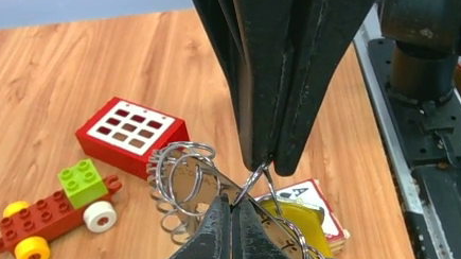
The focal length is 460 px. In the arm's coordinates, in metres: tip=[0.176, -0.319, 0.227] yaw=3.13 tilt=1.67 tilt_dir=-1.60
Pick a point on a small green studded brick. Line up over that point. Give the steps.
Small green studded brick: at (84, 186)
Going straight down, the gripper lands: below the picture
Offset right in the picture ≈ -0.158 m
Offset up in the picture ≈ 0.166 m
Picture right, in the arm's axes = (cos(yaw), sin(yaw)) = (cos(3.13), sin(3.13)) = (-1.000, 0.012)
Picture up, in the arm's axes = (-sin(yaw), cos(yaw)) = (-0.012, -1.000)
Move = offset right × picture right + offset up × picture up = -0.158 × (-1.000, 0.012) + 0.166 × (-0.012, -1.000) = (0.156, -0.168) m
New position = tip + move = (0.176, -0.319) + (0.156, -0.168) = (0.332, -0.487) m
Length of the move = √(0.156² + (-0.168)²) = 0.229 m
Already lined up (within 0.02 m)? 0.229 ≥ 0.02, so no
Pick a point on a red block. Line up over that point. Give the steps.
Red block: at (127, 131)
Going straight down, the gripper lands: below the picture
Offset right in the picture ≈ -0.136 m
Offset up in the picture ≈ 0.245 m
Picture right, in the arm's axes = (cos(yaw), sin(yaw)) = (cos(3.13), sin(3.13)) = (-1.000, 0.012)
Picture up, in the arm's axes = (-sin(yaw), cos(yaw)) = (-0.012, -1.000)
Move = offset right × picture right + offset up × picture up = -0.136 × (-1.000, 0.012) + 0.245 × (-0.012, -1.000) = (0.133, -0.247) m
New position = tip + move = (0.176, -0.319) + (0.133, -0.247) = (0.309, -0.566) m
Length of the move = √(0.133² + (-0.247)²) = 0.281 m
Already lined up (within 0.02 m)? 0.281 ≥ 0.02, so no
